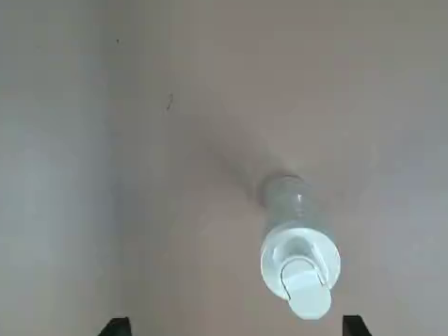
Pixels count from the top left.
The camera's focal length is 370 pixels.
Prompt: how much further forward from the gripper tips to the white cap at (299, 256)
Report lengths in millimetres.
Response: The approach depth from the fingertips to the white cap at (299, 256) is about 91 millimetres.

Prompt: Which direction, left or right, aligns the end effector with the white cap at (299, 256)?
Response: With respect to the fingers, the white cap at (299, 256) is located on the right.

